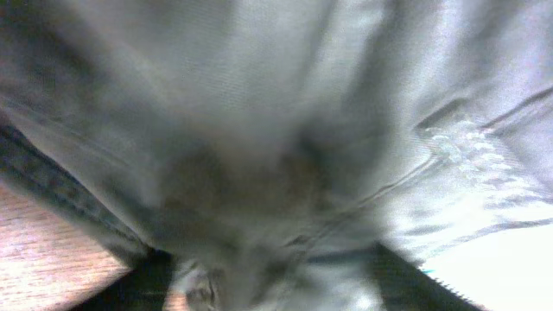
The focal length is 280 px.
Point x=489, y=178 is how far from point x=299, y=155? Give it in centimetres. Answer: 6.2 centimeters
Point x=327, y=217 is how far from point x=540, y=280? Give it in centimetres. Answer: 7.7 centimeters
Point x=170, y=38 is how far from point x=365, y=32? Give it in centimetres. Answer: 5.4 centimeters
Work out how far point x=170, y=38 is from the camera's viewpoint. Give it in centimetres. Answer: 7.8 centimeters
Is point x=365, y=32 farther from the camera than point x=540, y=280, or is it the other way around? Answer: Point x=540, y=280
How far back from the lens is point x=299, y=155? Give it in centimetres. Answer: 9.1 centimeters
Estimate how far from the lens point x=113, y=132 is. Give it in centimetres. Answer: 9.1 centimeters
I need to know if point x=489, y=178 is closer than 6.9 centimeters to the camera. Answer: No
